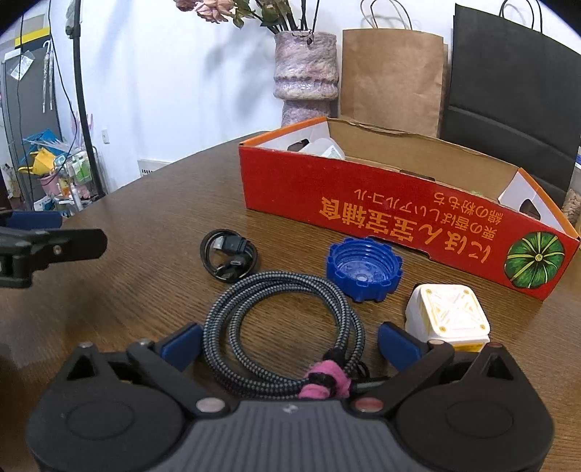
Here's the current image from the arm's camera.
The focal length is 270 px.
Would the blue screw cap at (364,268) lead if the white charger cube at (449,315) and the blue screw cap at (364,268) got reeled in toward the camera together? no
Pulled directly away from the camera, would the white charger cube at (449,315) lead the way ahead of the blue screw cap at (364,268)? no
